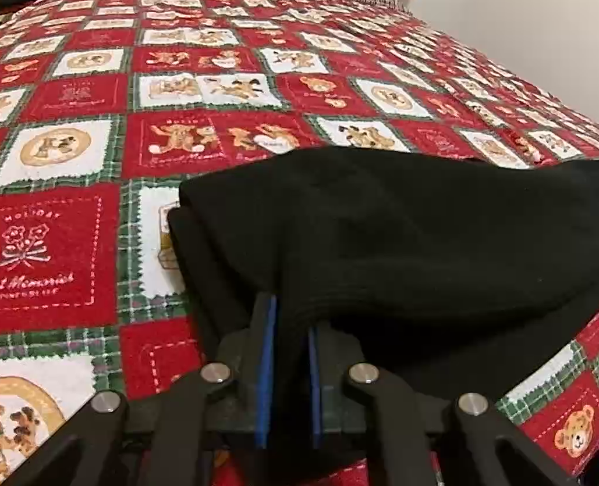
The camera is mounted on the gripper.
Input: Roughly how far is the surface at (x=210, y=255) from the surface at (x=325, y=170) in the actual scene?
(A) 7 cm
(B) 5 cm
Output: (A)
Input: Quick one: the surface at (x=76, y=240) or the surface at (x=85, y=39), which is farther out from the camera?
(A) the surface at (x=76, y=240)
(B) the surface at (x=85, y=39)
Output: (B)
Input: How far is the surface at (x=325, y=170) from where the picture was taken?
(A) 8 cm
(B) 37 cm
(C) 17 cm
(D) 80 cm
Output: (C)
